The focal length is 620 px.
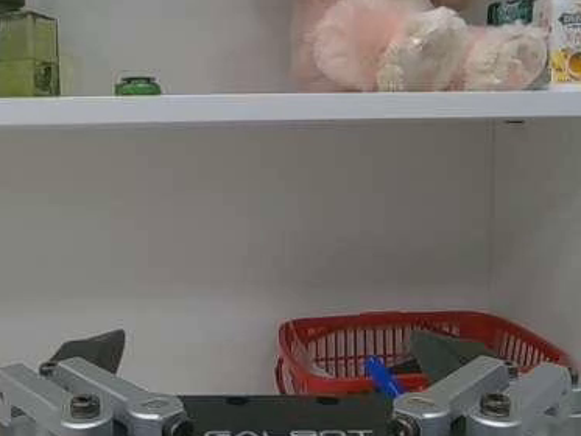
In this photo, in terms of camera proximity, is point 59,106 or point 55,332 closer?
point 59,106

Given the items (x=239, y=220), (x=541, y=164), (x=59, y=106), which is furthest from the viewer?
(x=239, y=220)

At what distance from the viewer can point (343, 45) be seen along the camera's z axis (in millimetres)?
470

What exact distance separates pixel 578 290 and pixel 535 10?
0.25 m

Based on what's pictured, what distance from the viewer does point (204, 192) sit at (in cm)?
65.4

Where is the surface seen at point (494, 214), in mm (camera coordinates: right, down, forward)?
(226, -5, 709)

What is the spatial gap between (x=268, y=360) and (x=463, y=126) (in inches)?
13.26

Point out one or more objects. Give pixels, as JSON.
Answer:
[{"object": "red basket", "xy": [346, 385]}]

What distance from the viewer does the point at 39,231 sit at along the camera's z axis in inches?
24.82

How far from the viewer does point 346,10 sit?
18.36 inches

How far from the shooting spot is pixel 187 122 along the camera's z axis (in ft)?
1.36

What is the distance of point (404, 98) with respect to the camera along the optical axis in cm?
43.2

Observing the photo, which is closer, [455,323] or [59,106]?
[59,106]

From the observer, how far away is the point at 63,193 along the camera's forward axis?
629mm

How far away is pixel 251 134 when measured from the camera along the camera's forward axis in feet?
2.15

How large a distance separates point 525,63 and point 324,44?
0.16 metres

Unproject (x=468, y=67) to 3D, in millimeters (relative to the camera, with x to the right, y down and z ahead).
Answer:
(139, -119, 495)

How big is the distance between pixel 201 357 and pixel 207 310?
53 mm
